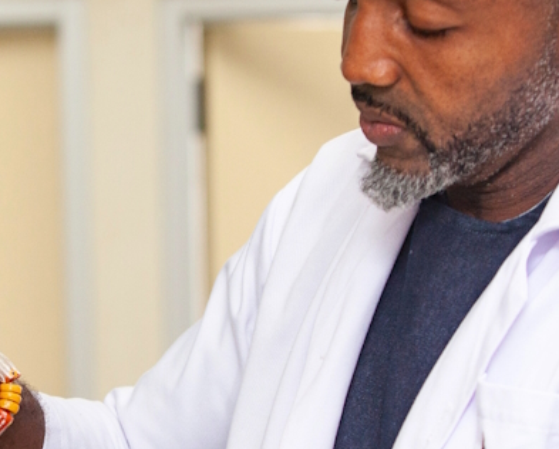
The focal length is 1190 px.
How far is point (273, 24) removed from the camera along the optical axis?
3.44 meters

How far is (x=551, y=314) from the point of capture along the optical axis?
108cm

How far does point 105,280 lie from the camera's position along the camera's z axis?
11.1ft

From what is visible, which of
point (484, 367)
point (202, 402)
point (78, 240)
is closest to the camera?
point (484, 367)

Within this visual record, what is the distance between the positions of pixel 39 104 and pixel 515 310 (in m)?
2.59

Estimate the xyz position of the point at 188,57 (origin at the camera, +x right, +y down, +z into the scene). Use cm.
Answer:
(-26, -48, 338)

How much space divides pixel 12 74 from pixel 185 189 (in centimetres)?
63

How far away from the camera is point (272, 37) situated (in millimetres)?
3434

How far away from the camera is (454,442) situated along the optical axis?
1.07 m

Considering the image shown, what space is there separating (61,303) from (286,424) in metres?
2.32

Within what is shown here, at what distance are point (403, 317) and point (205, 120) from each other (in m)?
2.22

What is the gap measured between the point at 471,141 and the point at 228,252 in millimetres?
2281

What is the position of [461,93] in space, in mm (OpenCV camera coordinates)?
(174, -126, 1144)

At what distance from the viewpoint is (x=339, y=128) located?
11.2ft

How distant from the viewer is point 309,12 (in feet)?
11.1

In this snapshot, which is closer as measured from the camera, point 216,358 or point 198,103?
point 216,358

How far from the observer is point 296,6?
11.0 ft

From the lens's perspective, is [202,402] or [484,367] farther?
[202,402]

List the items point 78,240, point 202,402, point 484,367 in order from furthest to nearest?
point 78,240 → point 202,402 → point 484,367

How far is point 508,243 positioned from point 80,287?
89.8 inches

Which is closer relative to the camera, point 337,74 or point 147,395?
point 147,395

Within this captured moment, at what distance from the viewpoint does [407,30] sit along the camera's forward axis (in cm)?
113

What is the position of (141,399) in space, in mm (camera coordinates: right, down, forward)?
(-162, 206, 1400)
